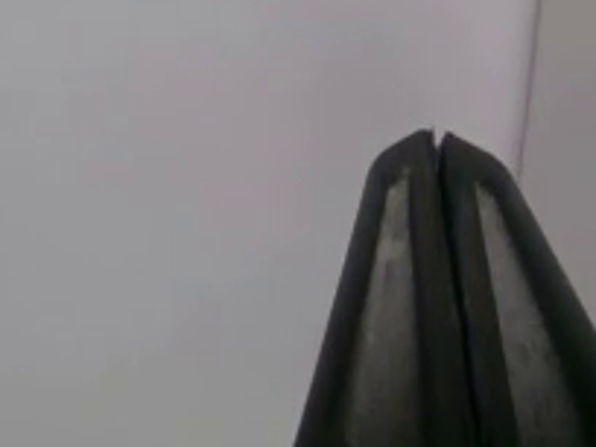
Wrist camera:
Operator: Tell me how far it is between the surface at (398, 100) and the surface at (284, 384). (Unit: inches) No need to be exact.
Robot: 13 inches
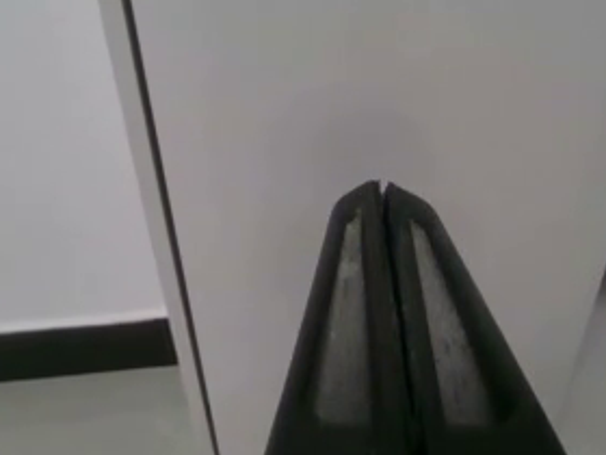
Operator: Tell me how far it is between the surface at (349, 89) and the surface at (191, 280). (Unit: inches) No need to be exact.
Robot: 5 inches
